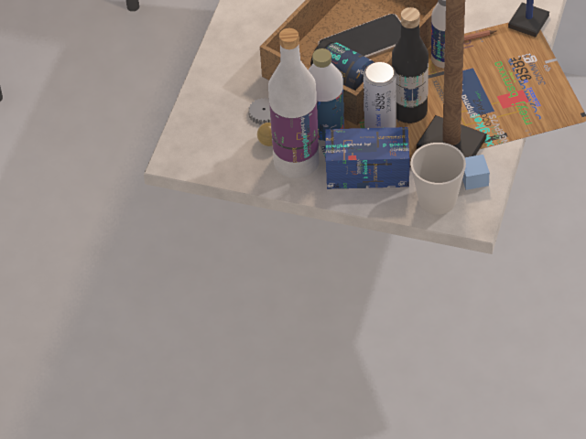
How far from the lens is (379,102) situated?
340.5 cm

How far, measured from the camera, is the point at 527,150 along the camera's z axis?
4.243m

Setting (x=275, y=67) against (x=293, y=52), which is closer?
(x=293, y=52)

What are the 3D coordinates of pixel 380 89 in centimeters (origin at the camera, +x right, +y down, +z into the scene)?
(14.2, -21.2, 337.8)

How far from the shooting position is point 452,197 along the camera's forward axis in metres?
3.336

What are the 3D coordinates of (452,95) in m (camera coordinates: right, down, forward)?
(0.257, -0.200, 3.343)

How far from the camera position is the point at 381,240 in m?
4.111

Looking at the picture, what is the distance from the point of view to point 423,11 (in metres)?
3.651

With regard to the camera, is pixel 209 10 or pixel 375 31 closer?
pixel 375 31

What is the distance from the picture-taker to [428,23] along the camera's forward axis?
11.655 feet

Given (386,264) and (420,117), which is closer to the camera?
(420,117)

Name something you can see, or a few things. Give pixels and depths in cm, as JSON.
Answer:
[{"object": "gear", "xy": [260, 111], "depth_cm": 350.8}, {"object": "bottle", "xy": [410, 69], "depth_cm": 338.9}]

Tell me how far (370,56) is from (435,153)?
0.304m

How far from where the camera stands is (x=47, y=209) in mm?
4195

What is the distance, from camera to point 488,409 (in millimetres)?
3852

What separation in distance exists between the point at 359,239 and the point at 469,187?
0.744 metres

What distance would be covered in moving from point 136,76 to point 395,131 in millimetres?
1155

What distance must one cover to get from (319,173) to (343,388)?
0.609 metres
